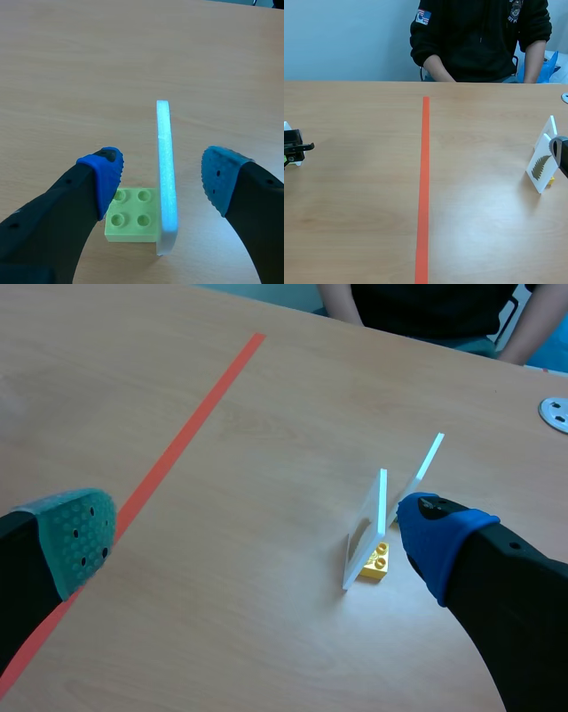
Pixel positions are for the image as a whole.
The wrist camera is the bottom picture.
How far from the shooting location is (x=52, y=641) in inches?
11.89

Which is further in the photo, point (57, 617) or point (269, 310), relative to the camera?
point (269, 310)

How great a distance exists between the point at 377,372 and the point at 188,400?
29.1 cm

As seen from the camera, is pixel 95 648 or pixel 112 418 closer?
pixel 95 648

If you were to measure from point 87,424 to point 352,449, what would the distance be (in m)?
0.344

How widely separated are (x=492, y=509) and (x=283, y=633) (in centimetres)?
28.8

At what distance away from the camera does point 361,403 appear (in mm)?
499

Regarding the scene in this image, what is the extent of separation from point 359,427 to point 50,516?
42.7 cm

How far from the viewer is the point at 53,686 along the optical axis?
0.283 m

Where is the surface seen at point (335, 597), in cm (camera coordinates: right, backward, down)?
(4.5, -34.2, 10.0)

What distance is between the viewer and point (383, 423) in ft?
1.575

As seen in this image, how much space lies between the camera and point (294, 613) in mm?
331

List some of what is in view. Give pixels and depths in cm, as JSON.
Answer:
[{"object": "small yellow brick", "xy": [376, 562], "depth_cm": 34.1}]

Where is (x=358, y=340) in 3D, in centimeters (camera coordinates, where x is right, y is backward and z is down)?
(11.6, -58.3, -26.2)

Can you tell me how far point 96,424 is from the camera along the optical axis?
0.444 metres

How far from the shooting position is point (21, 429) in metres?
0.432

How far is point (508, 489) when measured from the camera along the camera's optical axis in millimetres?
432

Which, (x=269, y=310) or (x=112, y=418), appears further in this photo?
(x=269, y=310)
